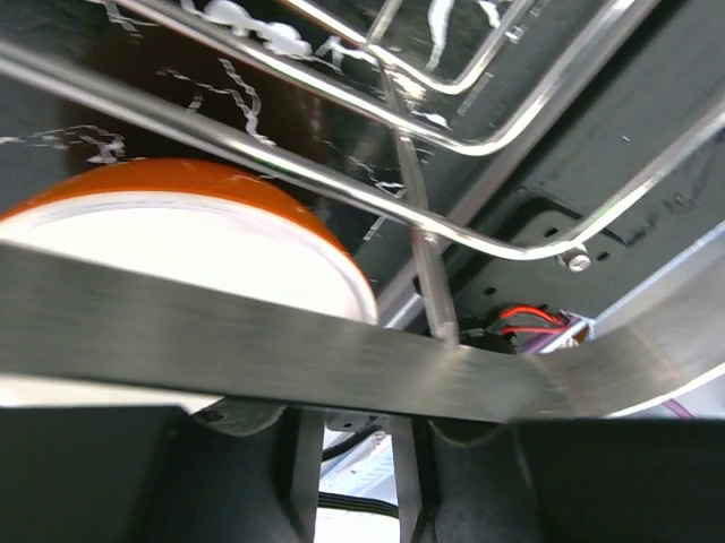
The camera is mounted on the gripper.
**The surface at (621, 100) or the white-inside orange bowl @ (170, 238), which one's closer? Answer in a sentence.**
Between the white-inside orange bowl @ (170, 238) and the surface at (621, 100), the one closer to the camera is the white-inside orange bowl @ (170, 238).

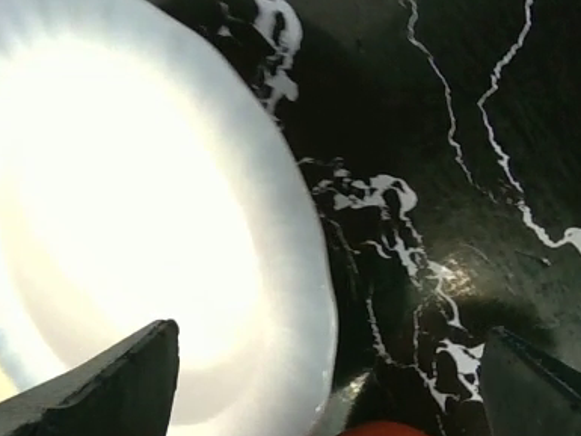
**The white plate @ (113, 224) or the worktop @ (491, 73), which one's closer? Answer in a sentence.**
Between the worktop @ (491, 73) and the white plate @ (113, 224), the one closer to the camera is the worktop.

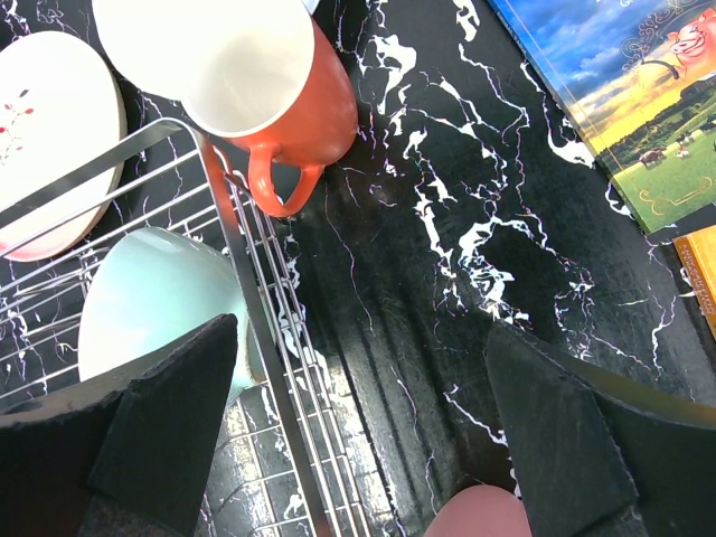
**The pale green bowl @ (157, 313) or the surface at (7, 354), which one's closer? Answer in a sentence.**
Between the surface at (7, 354) and the pale green bowl @ (157, 313), the one closer to the camera is the pale green bowl @ (157, 313).

